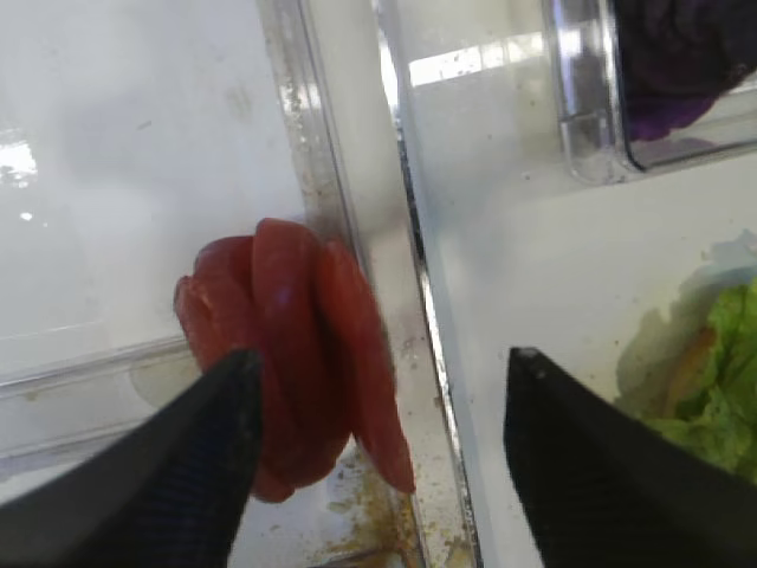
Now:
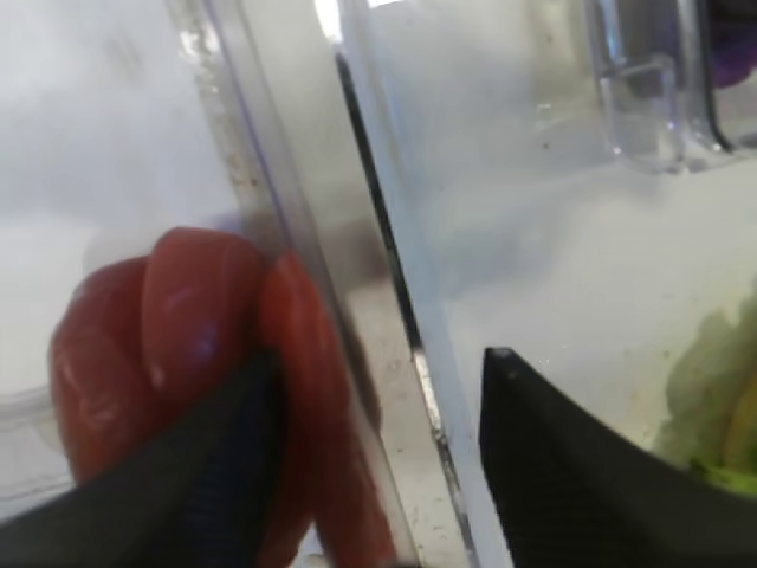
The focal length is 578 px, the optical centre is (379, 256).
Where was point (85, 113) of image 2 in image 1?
[205, 137]
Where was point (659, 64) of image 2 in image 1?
[596, 114]
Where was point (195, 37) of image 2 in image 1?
[290, 90]
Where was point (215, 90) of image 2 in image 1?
[300, 127]
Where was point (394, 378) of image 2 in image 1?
[410, 350]
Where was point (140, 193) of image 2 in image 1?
[236, 196]
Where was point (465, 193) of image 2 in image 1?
[470, 210]
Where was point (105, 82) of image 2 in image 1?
[222, 117]
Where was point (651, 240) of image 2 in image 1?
[603, 253]
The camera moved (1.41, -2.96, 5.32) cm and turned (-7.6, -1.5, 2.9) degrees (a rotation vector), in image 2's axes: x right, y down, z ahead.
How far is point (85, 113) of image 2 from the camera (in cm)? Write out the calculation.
Same point in image 1: (205, 137)
Lens distortion: small
With the camera's turn undone = (205, 137) rotated by (7.6, 1.5, -2.9) degrees = (208, 65)
Disparity in x = 208 − 85 = 123 px
Pixels from centre = 208 − 379 = -171 px
Depth = (focal length × move right − pixels from centre × move ahead) / disparity = (578 × 1.41 − (-171) × 5.32) / 123 = (814.98 − (-909.72)) / 123 = 1724.7 / 123 = 14.0 cm
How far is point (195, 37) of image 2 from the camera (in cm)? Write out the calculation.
Same point in image 1: (290, 90)
Lens distortion: small
With the camera's turn undone = (290, 90) rotated by (7.6, 1.5, -2.9) degrees = (291, 9)
Disparity in x = 291 − 195 = 96 px
Pixels from centre = 291 − 379 = -88 px
Depth = (focal length × move right − pixels from centre × move ahead) / disparity = (578 × 1.41 − (-88) × 5.32) / 96 = (814.98 − (-468.16)) / 96 = 1283.14 / 96 = 13.4 cm
